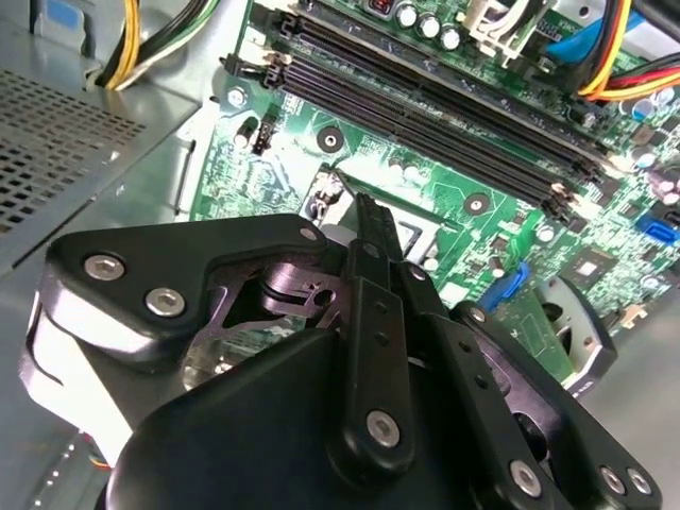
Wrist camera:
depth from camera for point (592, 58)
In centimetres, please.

12 cm

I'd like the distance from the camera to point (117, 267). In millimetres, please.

72 mm

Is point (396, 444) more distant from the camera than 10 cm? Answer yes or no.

No

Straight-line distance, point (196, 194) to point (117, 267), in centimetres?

14 cm

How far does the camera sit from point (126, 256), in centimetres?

8 cm

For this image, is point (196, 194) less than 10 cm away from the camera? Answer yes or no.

No

